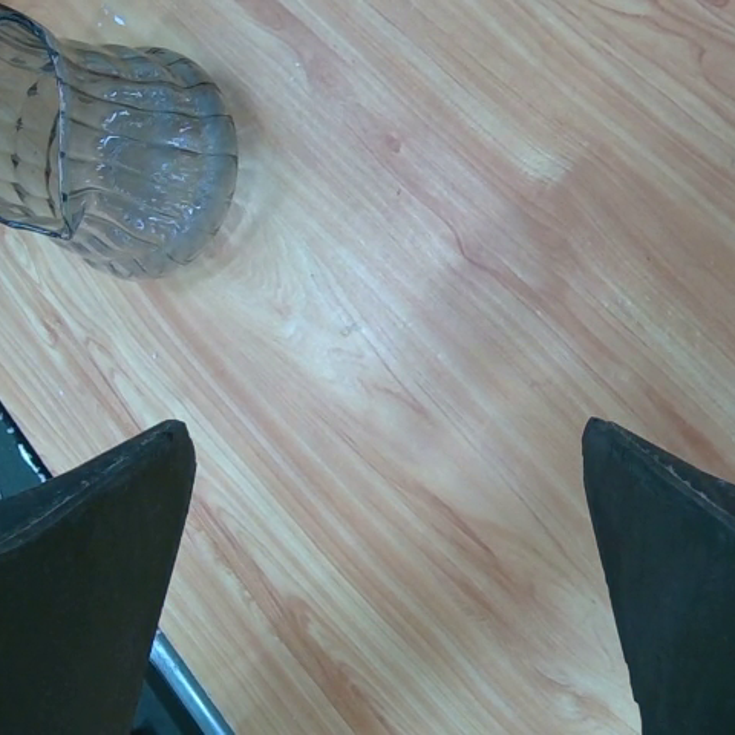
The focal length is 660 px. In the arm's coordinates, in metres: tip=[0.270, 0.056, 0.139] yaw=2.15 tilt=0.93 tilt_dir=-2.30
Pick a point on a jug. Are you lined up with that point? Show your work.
Jug: at (81, 137)
Spot straight below the gripper: (486, 409)
Gap right in the picture ~ -0.137 m
Gap up in the picture ~ 0.106 m
Picture right, in the arm's axes = (cos(yaw), sin(yaw)) = (cos(2.15), sin(2.15)) = (-0.547, 0.837)
Picture up, in the arm's axes = (-sin(yaw), cos(yaw)) = (-0.837, -0.547)
Move = gap right * picture right + gap up * picture up = -0.137 * (-0.547, 0.837) + 0.106 * (-0.837, -0.547) = (-0.014, -0.173) m
New position = tip + move = (0.270, 0.056) + (-0.014, -0.173) = (0.256, -0.117) m
Length of the move = sqrt((-0.014)**2 + (-0.173)**2) = 0.174 m
Lined up (within 0.02 m)? 0.174 >= 0.02, so no
